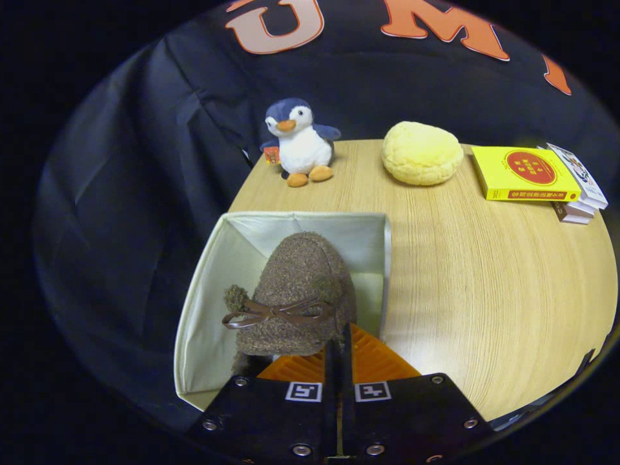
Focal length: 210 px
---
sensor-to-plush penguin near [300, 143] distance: 416 millimetres
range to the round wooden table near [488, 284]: 243 millimetres
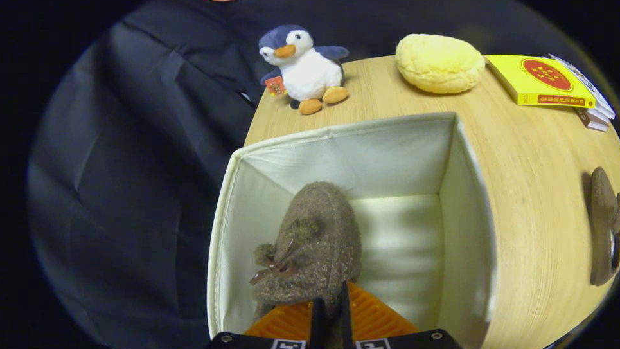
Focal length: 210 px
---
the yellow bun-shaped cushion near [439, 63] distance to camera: 243 millimetres
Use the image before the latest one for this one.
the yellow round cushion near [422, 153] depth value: 317 millimetres
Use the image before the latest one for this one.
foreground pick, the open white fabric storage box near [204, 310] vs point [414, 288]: the open white fabric storage box near [204, 310]
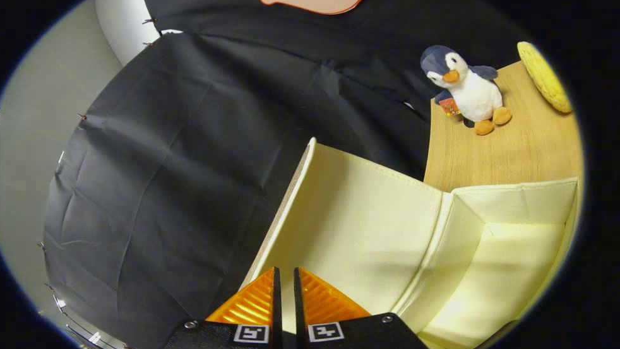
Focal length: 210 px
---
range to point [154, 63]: 750 millimetres
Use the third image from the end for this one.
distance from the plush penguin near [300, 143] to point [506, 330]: 560 millimetres
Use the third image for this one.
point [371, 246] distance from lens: 190 millimetres
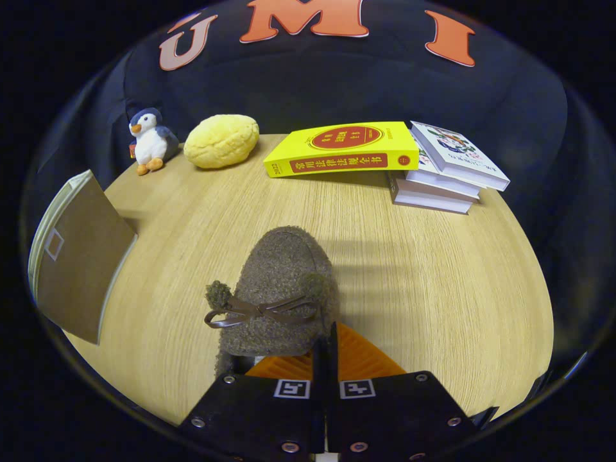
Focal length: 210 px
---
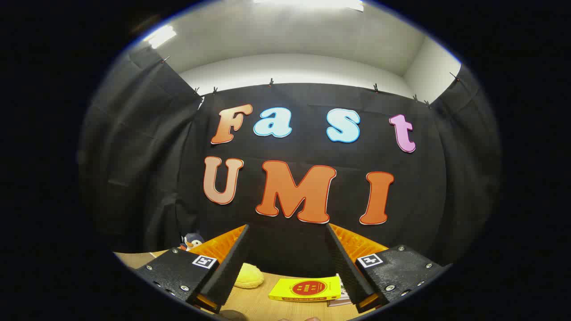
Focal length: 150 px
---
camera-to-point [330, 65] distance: 1132 millimetres
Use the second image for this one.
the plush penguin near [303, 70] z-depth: 356 millimetres
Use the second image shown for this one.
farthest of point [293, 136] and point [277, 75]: point [277, 75]
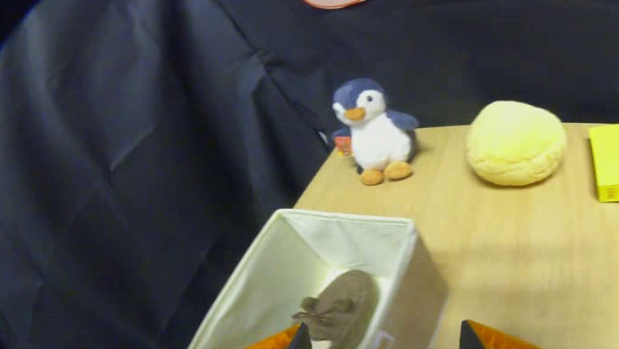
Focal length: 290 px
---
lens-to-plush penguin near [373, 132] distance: 537 millimetres
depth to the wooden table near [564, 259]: 256 millimetres
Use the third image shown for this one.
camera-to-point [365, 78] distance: 732 millimetres
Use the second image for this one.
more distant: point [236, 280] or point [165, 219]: point [165, 219]
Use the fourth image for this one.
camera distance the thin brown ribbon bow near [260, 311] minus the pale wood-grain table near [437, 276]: -105 millimetres
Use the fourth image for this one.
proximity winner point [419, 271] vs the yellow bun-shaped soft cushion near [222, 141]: point [419, 271]
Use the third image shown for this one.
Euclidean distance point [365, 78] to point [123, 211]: 1176 millimetres
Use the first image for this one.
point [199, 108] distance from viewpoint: 593 millimetres
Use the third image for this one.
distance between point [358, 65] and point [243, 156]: 609 millimetres
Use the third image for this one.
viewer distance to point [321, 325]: 64 millimetres
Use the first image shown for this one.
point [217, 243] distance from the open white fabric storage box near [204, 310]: 90 millimetres
